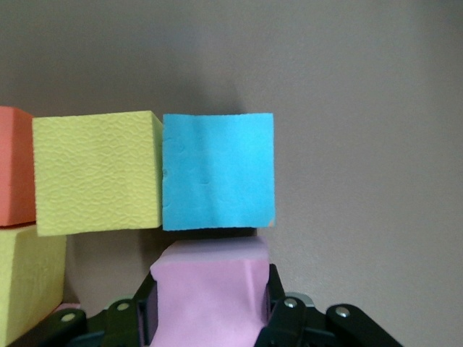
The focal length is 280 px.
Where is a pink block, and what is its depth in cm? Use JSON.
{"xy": [213, 281], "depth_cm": 13.1}
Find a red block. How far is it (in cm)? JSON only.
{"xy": [17, 152], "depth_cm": 14.8}
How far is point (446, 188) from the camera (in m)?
0.213
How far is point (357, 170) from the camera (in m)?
0.210
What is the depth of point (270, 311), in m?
0.124
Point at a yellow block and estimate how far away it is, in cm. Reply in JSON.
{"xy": [98, 164], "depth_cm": 13.8}
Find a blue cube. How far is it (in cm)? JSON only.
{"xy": [218, 157], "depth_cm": 14.6}
